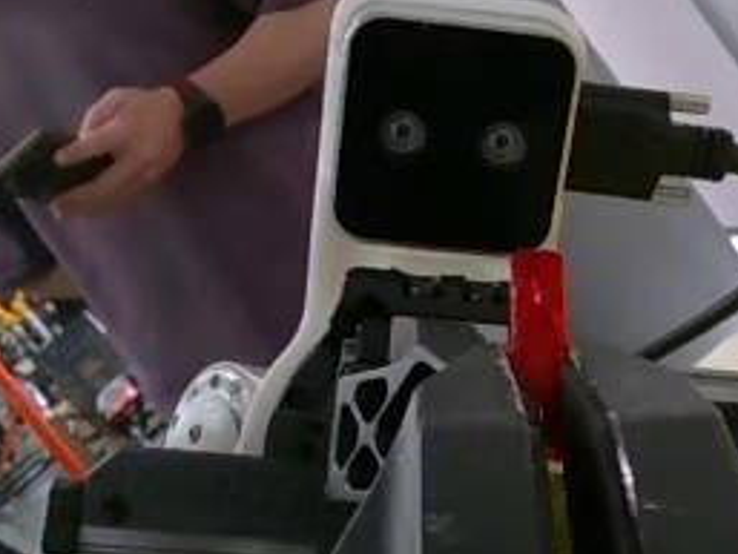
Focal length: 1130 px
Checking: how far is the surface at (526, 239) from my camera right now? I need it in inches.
8.1

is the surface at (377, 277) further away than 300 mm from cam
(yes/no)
no

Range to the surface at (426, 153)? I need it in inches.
8.0

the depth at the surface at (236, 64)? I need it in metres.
1.020

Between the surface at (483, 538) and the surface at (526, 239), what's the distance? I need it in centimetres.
14.2

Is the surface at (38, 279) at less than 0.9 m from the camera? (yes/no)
no

